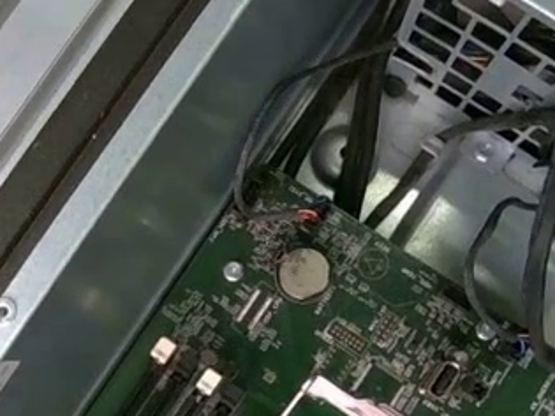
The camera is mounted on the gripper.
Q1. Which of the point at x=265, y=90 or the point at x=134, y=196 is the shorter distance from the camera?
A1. point at x=134, y=196

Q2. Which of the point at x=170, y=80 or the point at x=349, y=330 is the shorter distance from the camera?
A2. point at x=170, y=80

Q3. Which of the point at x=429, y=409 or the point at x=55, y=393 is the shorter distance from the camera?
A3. point at x=55, y=393

